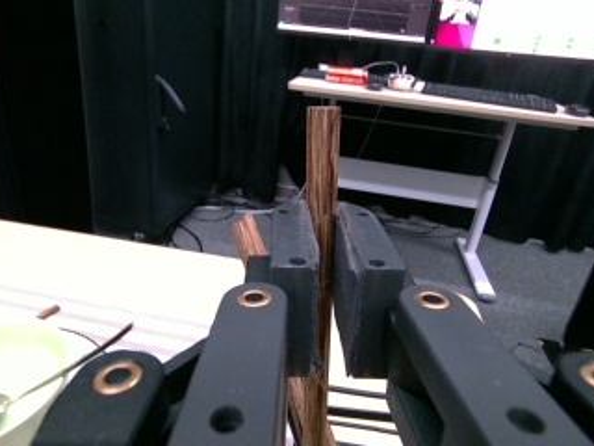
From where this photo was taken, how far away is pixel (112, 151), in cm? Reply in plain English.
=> From the lens, pixel (112, 151) is about 153.1cm away.
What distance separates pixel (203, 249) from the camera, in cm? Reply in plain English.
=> Pixel (203, 249) appears at a camera distance of 173.0cm.
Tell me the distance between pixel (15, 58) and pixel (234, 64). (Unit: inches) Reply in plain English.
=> The actual distance between pixel (15, 58) and pixel (234, 64) is close to 39.1in.
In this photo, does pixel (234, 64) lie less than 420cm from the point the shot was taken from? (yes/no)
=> yes
